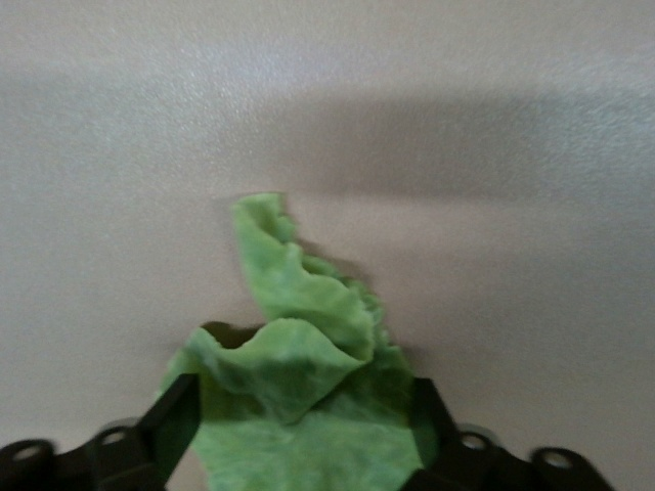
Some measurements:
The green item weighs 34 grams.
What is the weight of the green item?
34 grams
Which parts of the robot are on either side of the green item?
The black gripper fingers
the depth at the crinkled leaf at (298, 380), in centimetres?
~13.4 centimeters
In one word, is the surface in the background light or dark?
Light
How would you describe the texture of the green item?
Wrinkled, with wavy edges
